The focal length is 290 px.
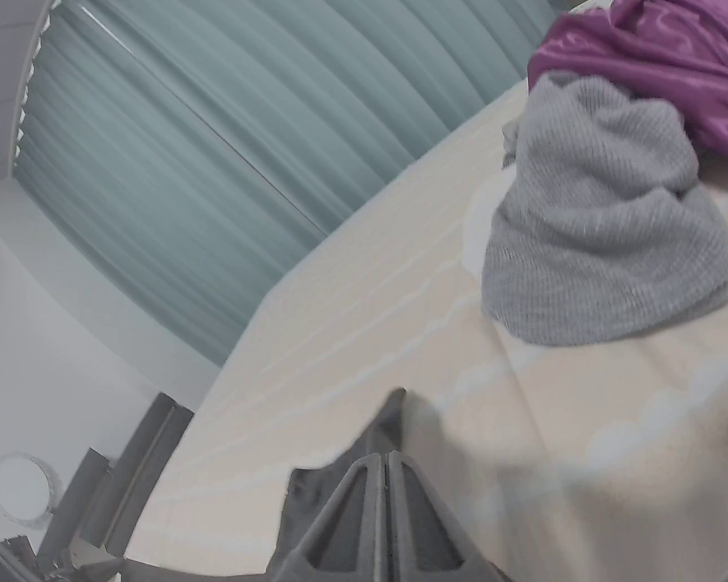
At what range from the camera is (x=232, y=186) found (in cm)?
150.3

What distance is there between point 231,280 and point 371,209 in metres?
1.406

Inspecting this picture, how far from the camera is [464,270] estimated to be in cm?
26.1

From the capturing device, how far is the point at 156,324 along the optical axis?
2096 mm

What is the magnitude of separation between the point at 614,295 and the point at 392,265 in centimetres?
30.4

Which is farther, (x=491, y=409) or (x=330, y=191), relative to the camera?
(x=330, y=191)

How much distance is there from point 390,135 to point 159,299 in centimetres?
215.8

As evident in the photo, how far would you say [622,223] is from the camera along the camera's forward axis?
101 mm

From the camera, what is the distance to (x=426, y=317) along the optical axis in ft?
0.847

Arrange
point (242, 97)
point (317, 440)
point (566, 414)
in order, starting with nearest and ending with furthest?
point (566, 414)
point (317, 440)
point (242, 97)

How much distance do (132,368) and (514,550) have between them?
2.488 meters

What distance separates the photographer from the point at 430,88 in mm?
1103

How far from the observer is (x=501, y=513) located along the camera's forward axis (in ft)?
0.344

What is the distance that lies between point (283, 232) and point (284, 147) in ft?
1.527

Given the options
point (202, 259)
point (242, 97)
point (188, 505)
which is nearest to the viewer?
point (188, 505)

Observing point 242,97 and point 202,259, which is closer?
point 242,97

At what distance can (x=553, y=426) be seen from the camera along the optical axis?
117mm

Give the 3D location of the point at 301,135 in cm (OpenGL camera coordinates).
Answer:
(-30.1, 74.5, -129.7)

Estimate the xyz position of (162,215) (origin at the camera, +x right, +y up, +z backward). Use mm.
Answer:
(-1325, 508, -1676)

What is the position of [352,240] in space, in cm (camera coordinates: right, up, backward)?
(-2.8, 12.9, -73.1)

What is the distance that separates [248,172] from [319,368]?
4.671 feet

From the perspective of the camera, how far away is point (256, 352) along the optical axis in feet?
2.283

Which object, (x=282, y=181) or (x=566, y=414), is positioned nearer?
(x=566, y=414)
